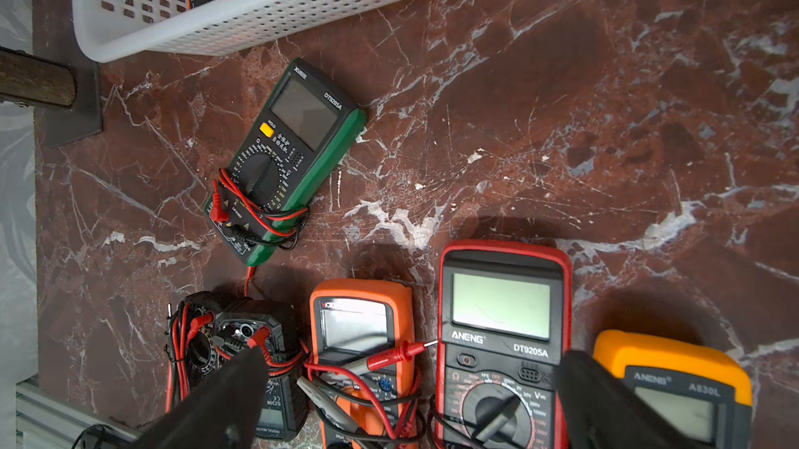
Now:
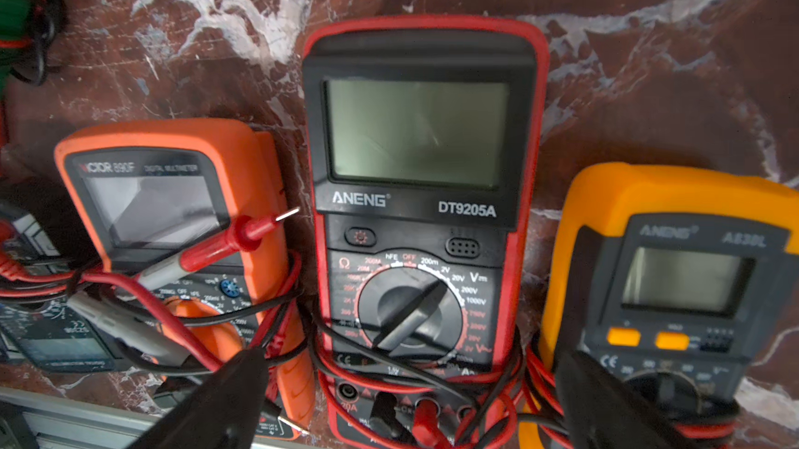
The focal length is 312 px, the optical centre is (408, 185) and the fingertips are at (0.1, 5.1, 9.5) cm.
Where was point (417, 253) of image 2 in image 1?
[501, 375]
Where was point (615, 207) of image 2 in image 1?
[615, 359]
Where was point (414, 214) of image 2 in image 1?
[499, 350]
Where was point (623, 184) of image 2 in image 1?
[619, 345]
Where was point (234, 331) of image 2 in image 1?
[379, 414]
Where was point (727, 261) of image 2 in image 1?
[700, 403]
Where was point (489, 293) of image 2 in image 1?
[548, 408]
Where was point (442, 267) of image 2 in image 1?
[517, 386]
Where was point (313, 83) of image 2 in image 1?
[447, 274]
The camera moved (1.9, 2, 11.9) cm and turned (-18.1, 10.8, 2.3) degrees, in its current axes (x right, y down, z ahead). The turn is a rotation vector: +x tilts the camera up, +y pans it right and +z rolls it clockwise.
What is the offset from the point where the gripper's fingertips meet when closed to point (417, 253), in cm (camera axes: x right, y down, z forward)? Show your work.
Same point in image 1: (501, 375)
Lens distortion: small
Without the rotation = (501, 375) rotated by (18.1, -10.8, -2.3) degrees = (437, 252)
Shift in x = 437 - 417 = 20 px
Pixels from centre = 437 - 408 = 29 px
Depth = (focal length · move right - pixels from centre · move ahead) / shift = (312 · 1.9 - 29 · 11.9) / 20 = (592.8 - 345.1) / 20 = 247.7 / 20 = 12.4 cm
Right of the camera ≈ 0.4 cm
Down from the camera ≈ 2.5 cm
From the fingertips = (right, down, depth) - fingertips = (0.4, 2.5, 12.4) - (0.1, 5.1, 9.5) = (0.3, -2.6, 2.9) cm
Would the fingertips close on that exact spot? no
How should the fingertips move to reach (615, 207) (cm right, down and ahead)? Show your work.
Same point in image 1: (615, 359)
Lens distortion: small
Without the rotation = (615, 359) rotated by (18.1, -10.8, -2.3) degrees = (527, 231)
Shift in x = 527 - 615 = -88 px
Pixels from centre = 527 - 408 = 119 px
Depth = (focal length · move right - pixels from centre · move ahead) / shift = (312 · 1.9 - 119 · 11.9) / (-88) = (592.8 - 1416.1) / (-88) = -823.3 / (-88) = 9.4 cm
Right of the camera = (x - centre x) · depth / focal length = (615 - 408) · 9.4 / 312 = 6.2 cm
Down from the camera = (y - centre y) · depth / focal length = (207 - 185) · 9.4 / 312 = 0.7 cm
From the fingertips = (right, down, depth) - fingertips = (6.2, 0.7, 9.4) - (0.1, 5.1, 9.5) = (6.1, -4.4, -0.1) cm
Would the fingertips close on that exact spot? no
